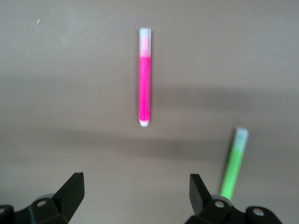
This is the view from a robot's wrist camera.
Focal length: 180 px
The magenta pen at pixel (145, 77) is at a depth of 25 centimeters.
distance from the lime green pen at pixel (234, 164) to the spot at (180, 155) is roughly 9 centimeters
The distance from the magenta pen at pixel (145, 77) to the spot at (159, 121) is 7 centimeters.
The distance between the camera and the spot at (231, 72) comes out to 26 centimeters.
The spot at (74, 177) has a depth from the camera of 14 centimeters.
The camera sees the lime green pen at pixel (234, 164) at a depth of 29 centimeters.
